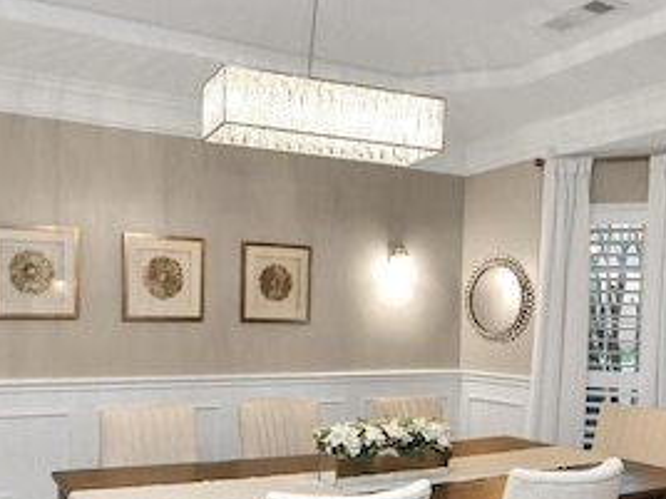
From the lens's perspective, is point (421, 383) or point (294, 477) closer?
point (294, 477)

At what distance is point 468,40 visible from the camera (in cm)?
399

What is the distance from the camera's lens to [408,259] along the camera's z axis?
537 cm

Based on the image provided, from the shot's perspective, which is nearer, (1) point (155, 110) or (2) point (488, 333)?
(1) point (155, 110)

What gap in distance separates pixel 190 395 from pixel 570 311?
2.46 m

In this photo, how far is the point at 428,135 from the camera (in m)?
3.00

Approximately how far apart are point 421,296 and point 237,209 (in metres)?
1.54

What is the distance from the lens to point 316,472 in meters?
2.97

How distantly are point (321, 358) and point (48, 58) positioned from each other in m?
2.44

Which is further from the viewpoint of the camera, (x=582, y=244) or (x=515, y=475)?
(x=582, y=244)

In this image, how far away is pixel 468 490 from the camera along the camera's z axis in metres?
2.80

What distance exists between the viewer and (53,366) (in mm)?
3998

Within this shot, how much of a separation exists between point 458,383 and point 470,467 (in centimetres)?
239

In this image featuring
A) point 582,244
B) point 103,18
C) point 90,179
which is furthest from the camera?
point 582,244

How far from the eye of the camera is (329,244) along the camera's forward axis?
5020 mm

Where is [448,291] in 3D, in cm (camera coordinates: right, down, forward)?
(81, 33, 556)

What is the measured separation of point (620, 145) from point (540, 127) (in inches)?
21.7

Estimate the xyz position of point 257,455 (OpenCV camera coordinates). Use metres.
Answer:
(-0.37, 1.00, 3.53)

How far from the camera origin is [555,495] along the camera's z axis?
209 centimetres

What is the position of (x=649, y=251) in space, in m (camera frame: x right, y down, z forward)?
(1.87, 0.05, 4.81)

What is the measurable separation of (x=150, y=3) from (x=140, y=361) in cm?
194

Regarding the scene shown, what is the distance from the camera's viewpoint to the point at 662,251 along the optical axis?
15.6 ft

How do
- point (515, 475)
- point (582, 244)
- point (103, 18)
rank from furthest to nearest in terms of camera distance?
1. point (582, 244)
2. point (103, 18)
3. point (515, 475)
